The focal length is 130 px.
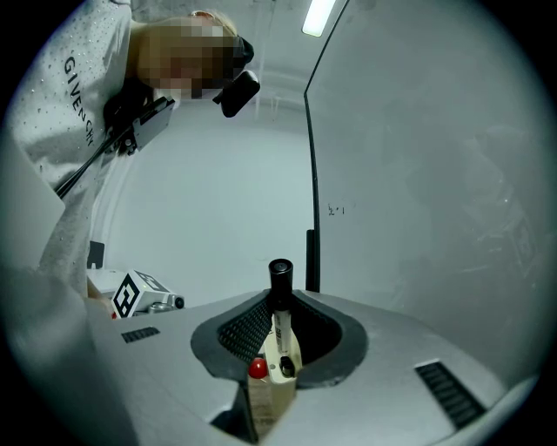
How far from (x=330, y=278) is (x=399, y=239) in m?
0.134

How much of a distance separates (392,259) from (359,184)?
0.107 metres

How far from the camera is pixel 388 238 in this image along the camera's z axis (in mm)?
113

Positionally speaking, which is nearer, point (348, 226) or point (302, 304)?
point (302, 304)

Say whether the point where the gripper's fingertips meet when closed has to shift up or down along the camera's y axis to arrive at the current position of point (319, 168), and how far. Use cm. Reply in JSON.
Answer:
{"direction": "up", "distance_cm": 17.5}

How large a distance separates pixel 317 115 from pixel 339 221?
1.053 feet

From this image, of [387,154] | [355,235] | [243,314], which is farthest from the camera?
[355,235]

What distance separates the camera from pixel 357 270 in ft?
0.491

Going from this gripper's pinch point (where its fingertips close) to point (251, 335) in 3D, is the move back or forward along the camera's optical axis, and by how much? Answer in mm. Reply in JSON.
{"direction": "back", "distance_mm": 34}

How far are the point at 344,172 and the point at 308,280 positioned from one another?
0.219 m

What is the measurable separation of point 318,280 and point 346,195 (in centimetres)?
16.5

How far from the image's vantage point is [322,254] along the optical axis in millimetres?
239

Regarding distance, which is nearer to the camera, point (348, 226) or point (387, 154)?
point (387, 154)

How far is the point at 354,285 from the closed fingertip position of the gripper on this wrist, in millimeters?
119

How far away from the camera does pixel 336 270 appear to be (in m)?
0.192

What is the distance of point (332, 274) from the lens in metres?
0.200

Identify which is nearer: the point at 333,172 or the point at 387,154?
the point at 387,154

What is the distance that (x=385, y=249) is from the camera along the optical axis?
0.114 metres

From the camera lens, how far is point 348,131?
0.180 meters

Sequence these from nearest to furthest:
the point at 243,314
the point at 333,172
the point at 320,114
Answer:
the point at 243,314 < the point at 333,172 < the point at 320,114

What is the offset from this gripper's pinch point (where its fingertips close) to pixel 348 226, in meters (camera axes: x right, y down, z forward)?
(0.109, -0.046, 0.072)

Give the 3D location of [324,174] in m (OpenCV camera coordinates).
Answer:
(0.097, -0.100, 0.260)

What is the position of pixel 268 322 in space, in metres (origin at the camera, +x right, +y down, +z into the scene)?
(-0.008, 0.083, 0.092)

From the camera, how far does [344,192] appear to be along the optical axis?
0.194 metres

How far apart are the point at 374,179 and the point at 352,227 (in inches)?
2.78

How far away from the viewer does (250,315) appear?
0.242ft

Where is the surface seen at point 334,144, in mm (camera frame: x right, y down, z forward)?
(110, -152, 224)
